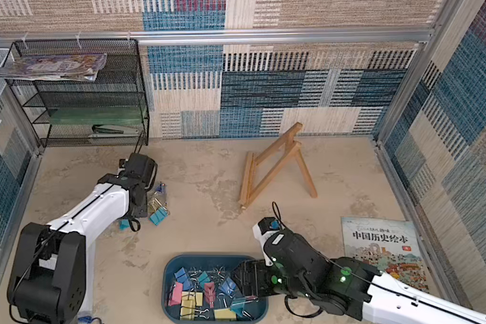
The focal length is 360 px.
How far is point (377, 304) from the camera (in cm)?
50.6
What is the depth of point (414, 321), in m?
0.479
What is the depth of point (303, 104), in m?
1.169
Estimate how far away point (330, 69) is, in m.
1.070
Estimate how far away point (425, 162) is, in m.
1.046
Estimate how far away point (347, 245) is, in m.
0.972
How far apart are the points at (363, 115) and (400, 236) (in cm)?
42.7
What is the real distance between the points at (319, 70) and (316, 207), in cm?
40.5
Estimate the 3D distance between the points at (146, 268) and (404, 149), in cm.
87.9
